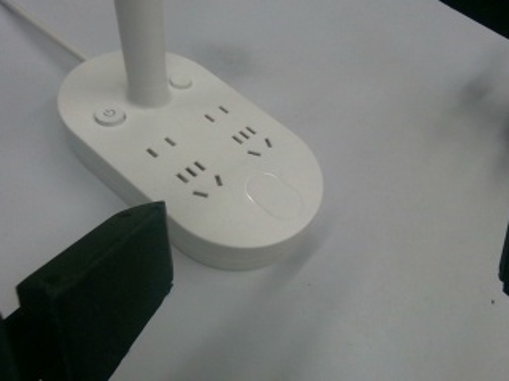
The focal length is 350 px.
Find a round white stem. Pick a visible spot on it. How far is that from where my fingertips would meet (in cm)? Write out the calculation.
Where the fingertips would meet: pixel (333, 213), depth: about 11.4 cm
Round white stem: pixel (143, 48), depth: about 18.0 cm
Ahead = object depth - fingertip depth = 18.0 - 11.4 = 6.6 cm
Right of the fingertips: about -9.4 cm
Down from the fingertips: about -8.3 cm
Distance = sqrt(ahead^2 + right^2 + down^2) = sqrt(6.6^2 + (-9.4)^2 + (-8.3)^2) = 14.2 cm
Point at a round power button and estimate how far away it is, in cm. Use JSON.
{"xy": [108, 116], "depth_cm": 19.7}
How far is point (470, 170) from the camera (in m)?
0.307
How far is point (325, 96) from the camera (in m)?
0.314
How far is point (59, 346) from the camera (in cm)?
5.5
